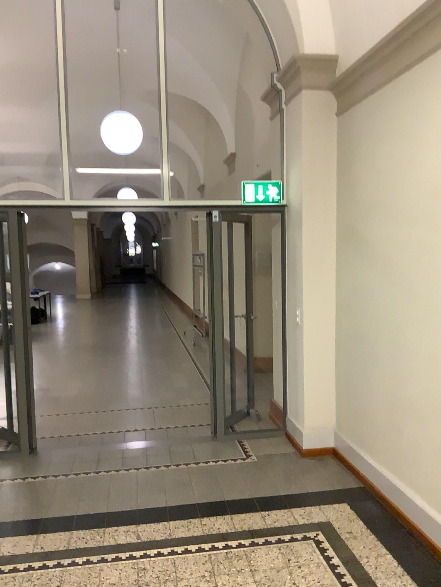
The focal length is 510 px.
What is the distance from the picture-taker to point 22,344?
467cm

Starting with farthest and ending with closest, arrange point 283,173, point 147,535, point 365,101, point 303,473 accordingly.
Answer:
point 283,173, point 303,473, point 365,101, point 147,535

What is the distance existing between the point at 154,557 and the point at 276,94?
3.98m

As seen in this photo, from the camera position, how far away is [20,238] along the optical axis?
4.56 meters

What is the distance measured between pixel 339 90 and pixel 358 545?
3.20 metres

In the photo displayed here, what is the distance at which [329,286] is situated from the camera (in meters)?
4.29

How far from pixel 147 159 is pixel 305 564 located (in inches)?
133

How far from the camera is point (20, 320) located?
470 cm

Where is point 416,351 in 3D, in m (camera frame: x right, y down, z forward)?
(1.18, 0.35, 3.07)

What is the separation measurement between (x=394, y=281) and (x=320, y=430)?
5.37 feet

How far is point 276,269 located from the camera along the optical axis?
4.65m

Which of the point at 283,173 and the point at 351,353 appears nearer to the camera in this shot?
the point at 351,353

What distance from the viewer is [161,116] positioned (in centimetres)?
441

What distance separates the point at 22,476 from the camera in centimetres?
396

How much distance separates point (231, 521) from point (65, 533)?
1.03 m

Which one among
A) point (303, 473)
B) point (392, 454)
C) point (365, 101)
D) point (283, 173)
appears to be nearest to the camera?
point (392, 454)

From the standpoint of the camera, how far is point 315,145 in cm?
411

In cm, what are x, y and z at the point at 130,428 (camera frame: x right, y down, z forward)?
(-87, 131, 494)

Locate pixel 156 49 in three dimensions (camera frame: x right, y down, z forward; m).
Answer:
(-0.56, -2.13, 4.43)

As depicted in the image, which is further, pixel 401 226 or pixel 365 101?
pixel 365 101

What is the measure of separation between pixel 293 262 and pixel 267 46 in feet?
6.69

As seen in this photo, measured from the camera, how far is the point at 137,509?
3420 millimetres

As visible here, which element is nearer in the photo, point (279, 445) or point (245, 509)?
point (245, 509)
